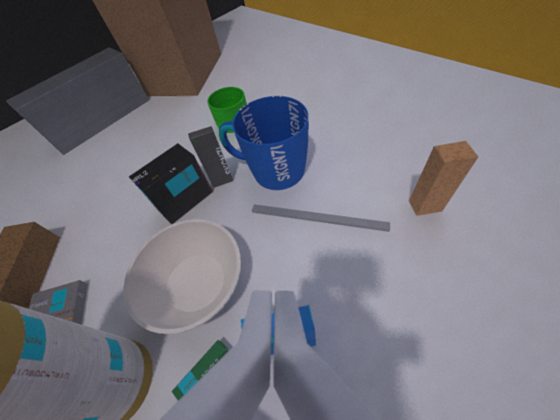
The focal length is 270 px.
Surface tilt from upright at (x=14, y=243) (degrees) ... 90 deg
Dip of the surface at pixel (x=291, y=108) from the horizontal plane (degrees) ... 88 deg
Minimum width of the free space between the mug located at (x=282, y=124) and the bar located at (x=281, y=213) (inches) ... 1.1 in
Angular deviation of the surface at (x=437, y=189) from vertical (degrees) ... 0 deg
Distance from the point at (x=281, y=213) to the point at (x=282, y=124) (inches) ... 4.6 in
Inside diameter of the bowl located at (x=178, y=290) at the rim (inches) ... 4.1 in
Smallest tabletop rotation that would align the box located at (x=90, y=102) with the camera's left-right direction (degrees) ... 50 deg
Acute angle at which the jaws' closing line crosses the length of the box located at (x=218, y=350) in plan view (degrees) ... 48 deg
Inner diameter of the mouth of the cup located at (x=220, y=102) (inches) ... 2.0 in
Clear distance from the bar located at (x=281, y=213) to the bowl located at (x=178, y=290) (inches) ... 2.0 in
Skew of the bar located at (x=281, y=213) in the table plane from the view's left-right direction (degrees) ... 14 deg
